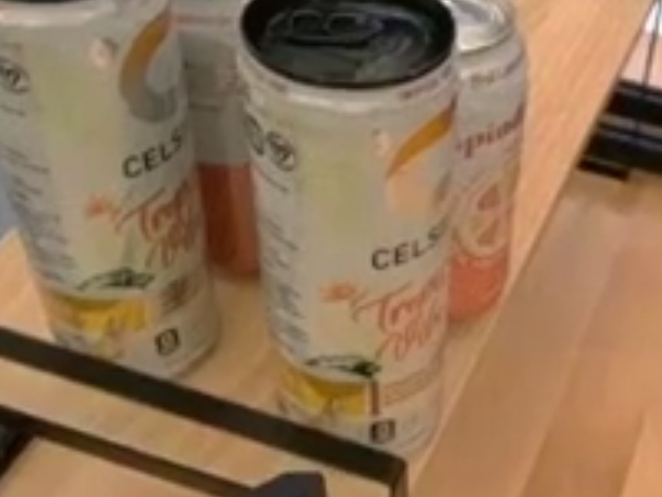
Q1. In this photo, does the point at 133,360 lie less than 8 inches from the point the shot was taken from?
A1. No.

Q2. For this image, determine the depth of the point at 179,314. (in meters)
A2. 0.38 meters.

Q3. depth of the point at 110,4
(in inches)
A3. 12 inches.

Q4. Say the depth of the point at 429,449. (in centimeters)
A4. 37 centimeters.

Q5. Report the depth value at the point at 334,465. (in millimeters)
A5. 332 millimeters.

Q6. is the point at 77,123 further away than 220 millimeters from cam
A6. Yes.

